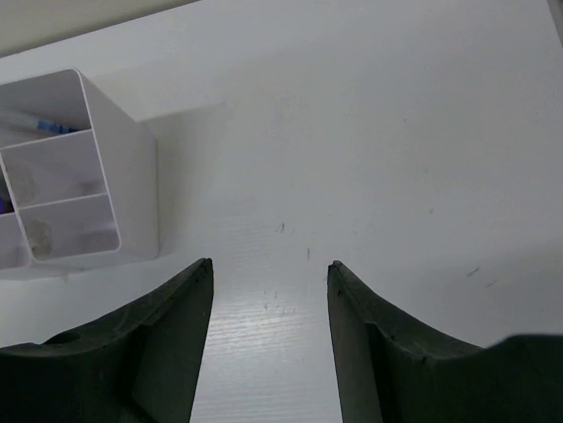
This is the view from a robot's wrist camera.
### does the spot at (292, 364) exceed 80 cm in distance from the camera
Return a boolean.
false

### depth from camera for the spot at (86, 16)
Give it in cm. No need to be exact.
49 cm

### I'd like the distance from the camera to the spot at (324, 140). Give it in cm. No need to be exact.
40 cm

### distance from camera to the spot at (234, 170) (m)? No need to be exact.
0.42 m

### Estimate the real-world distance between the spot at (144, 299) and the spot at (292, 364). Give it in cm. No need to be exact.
29 cm

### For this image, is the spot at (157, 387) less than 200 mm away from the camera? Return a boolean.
true

